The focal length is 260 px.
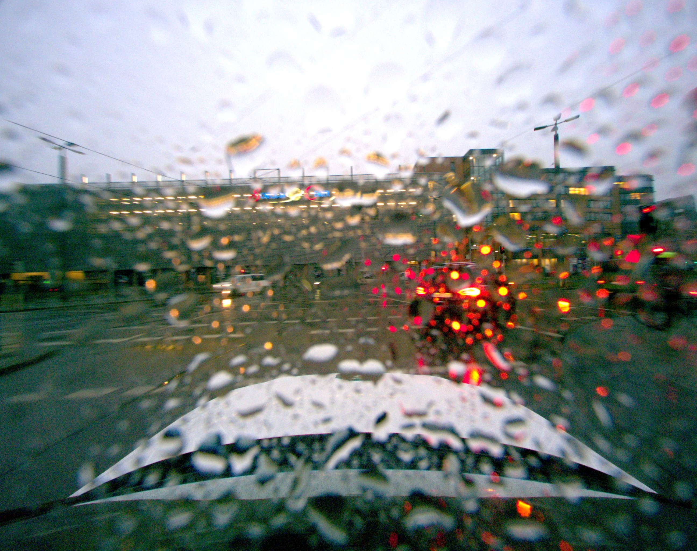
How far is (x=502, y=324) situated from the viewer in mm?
7323

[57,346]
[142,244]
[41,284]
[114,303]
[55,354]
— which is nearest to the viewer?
[55,354]

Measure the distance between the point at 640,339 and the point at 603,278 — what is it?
10.1 metres

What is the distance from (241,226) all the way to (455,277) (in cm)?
5791

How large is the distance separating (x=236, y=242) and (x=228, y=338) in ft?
181

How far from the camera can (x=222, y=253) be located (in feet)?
184

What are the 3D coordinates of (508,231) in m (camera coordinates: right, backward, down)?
(37.30, -62.69, -10.05)

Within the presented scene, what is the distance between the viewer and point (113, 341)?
6.33 m

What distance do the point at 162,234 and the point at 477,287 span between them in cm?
6784

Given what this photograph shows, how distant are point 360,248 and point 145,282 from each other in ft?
156

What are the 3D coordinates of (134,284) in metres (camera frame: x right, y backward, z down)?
(-47.52, -56.63, 2.20)

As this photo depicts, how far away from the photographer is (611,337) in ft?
18.5

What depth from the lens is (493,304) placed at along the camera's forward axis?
6831 mm

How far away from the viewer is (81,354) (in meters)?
5.29

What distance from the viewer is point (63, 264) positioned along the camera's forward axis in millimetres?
20744

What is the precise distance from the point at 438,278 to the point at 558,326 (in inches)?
138

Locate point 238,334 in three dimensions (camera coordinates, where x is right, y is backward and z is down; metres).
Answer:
(-2.98, -6.76, 1.55)

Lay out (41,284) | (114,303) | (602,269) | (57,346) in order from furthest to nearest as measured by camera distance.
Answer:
(41,284) → (114,303) → (602,269) → (57,346)

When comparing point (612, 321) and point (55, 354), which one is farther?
point (612, 321)

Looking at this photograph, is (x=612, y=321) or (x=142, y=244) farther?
(x=142, y=244)

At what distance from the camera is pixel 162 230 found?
5610 centimetres

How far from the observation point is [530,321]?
766 centimetres

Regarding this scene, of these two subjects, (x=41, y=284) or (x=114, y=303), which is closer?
(x=114, y=303)
